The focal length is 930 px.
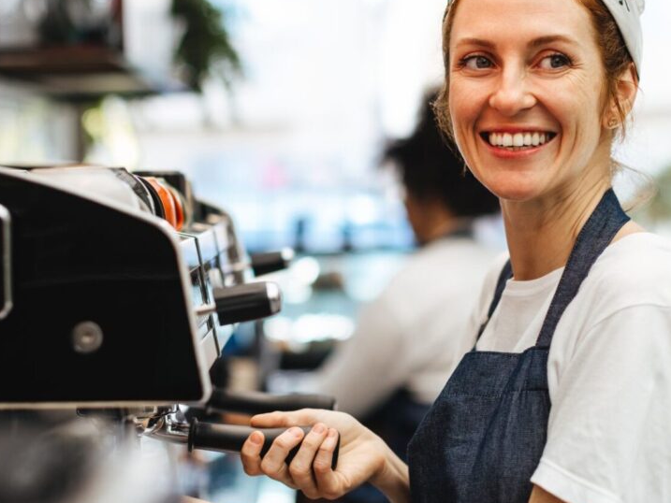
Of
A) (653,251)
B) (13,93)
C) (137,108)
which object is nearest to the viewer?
(653,251)

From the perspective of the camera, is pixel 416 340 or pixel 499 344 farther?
pixel 416 340

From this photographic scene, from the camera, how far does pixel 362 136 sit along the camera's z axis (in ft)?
13.1

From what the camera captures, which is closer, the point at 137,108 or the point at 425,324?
the point at 425,324

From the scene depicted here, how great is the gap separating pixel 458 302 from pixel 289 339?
1781mm

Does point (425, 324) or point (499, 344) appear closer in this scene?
point (499, 344)

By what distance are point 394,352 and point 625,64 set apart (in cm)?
108

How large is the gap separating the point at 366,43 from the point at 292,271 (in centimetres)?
104

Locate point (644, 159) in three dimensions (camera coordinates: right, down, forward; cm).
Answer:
(47, -14, 138)

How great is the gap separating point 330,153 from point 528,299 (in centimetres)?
293

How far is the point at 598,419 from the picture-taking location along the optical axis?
0.87m

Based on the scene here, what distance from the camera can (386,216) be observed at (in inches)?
148

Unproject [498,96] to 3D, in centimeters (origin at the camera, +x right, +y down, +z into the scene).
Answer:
(18, -17, 102)

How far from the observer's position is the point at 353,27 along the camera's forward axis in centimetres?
397

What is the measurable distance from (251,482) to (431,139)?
4.78 ft

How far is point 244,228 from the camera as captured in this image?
388 cm

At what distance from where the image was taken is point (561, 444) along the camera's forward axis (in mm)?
895

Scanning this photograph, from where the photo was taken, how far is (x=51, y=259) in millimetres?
703

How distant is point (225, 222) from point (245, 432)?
374 mm

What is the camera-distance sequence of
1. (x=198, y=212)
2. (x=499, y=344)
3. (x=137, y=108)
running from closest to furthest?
(x=499, y=344), (x=198, y=212), (x=137, y=108)

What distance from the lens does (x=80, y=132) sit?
3413 mm

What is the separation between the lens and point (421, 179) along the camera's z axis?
7.21ft

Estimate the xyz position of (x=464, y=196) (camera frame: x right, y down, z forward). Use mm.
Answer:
(300, -127, 2140)
